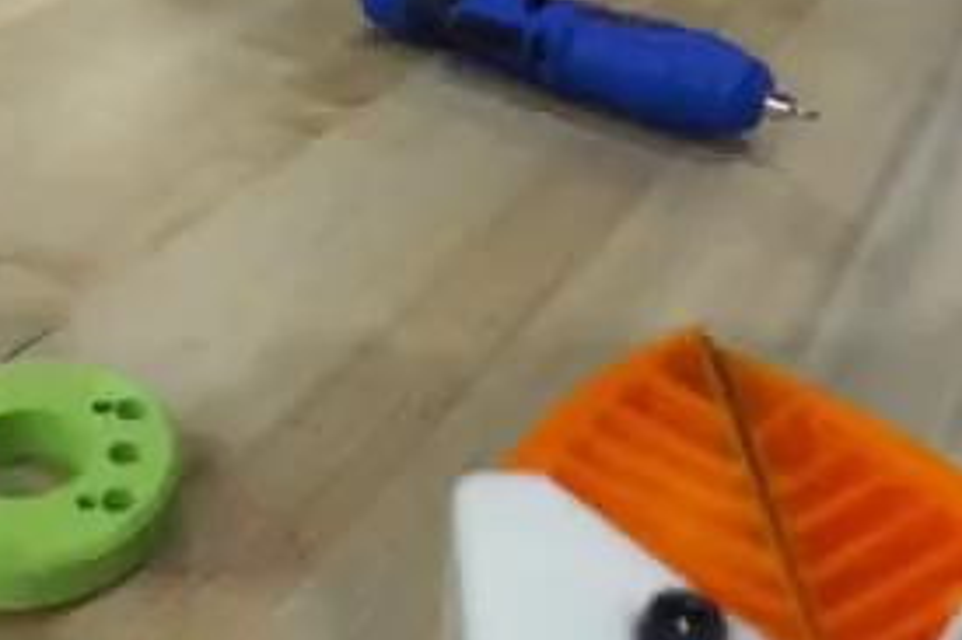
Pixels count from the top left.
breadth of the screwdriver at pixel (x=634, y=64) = 4.5 centimeters
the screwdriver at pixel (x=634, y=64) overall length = 22.4 centimeters
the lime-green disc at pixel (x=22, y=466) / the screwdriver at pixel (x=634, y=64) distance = 33.6 centimeters
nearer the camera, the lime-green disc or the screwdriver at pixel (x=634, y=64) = The lime-green disc
